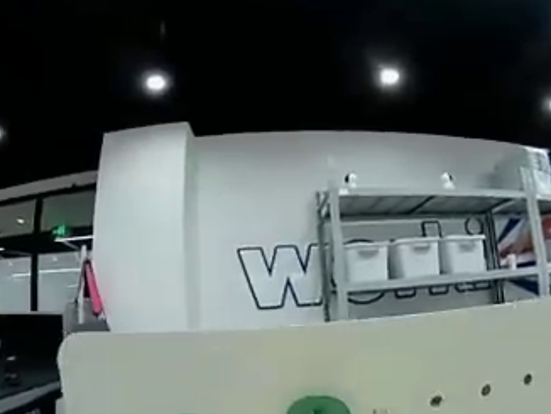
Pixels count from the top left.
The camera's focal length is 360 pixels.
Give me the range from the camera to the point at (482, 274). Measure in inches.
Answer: Roughly 75.9 in
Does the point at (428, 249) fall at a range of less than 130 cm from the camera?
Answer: No
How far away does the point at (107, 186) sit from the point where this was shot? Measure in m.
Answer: Roughly 2.471 m
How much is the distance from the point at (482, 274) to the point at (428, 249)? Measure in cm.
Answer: Roughly 39.4 cm
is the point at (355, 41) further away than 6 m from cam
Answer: No
